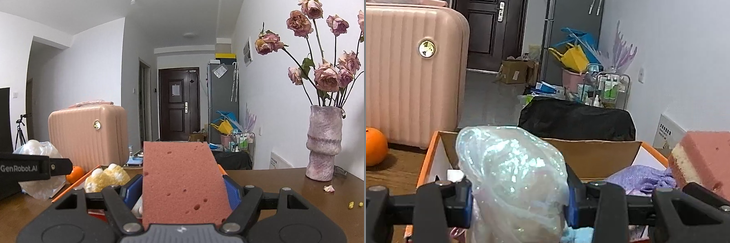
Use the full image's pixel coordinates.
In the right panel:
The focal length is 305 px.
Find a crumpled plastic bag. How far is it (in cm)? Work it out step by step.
Pixel: (514, 181)
Opposite edges: (472, 190), (568, 188)
Size in pixels = sqrt((568 - 472)^2 + (190 - 188)^2) = 96 px
True size ≈ 3.6 cm
Distance from the camera = focal length * true size / size in pixels = 305 * 3.6 / 96 = 11.4 cm
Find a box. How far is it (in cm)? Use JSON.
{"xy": [610, 153], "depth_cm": 46.4}
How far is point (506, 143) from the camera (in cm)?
11.8
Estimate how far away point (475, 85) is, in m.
4.081
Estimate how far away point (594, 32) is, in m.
2.993
